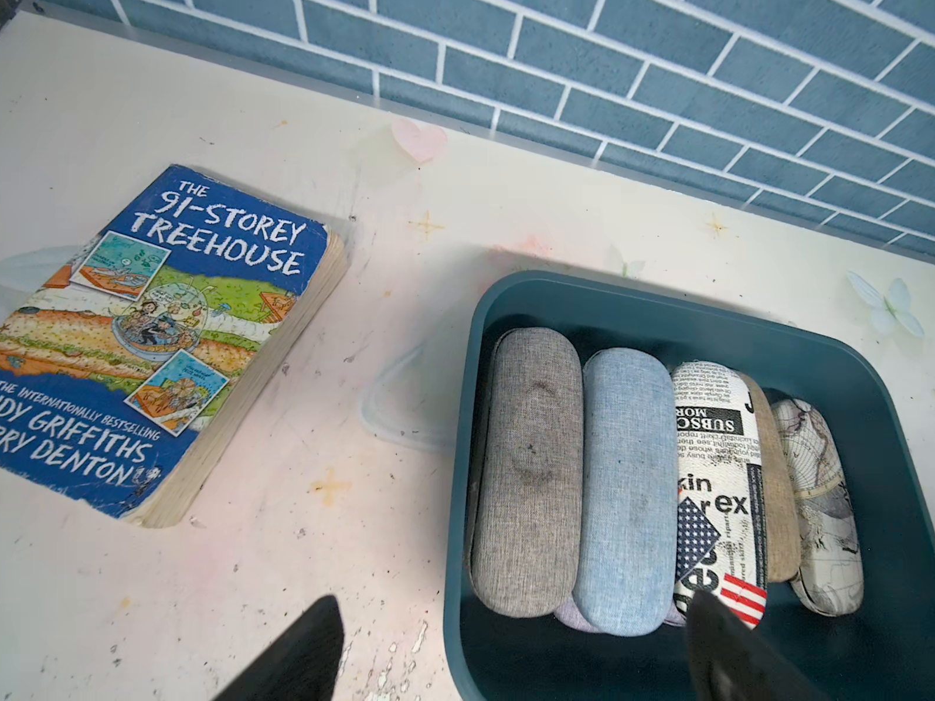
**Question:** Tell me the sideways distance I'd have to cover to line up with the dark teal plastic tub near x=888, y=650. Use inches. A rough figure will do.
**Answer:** Right by 10 in.

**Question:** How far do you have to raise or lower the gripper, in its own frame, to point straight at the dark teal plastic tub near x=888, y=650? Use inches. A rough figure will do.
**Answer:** Down by 8 in.

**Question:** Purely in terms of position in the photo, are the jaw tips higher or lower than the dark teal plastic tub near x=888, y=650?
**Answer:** Higher.

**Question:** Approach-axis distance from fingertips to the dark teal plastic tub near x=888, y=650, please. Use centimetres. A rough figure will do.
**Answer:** 10 cm.

